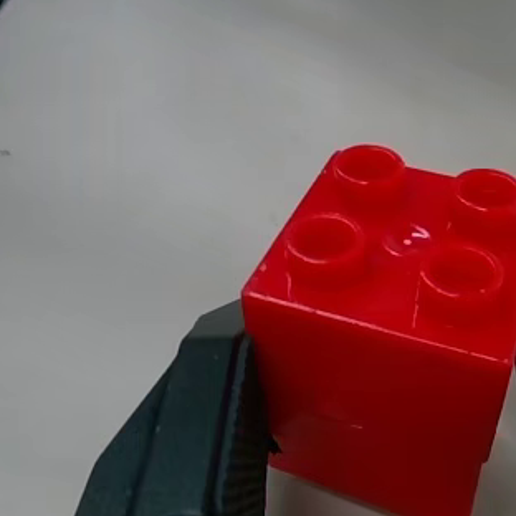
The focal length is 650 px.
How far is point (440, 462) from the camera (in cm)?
8.8
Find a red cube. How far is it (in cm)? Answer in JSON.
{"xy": [382, 305], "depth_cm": 7.8}
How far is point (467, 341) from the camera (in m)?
0.074
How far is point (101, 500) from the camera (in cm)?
6.3
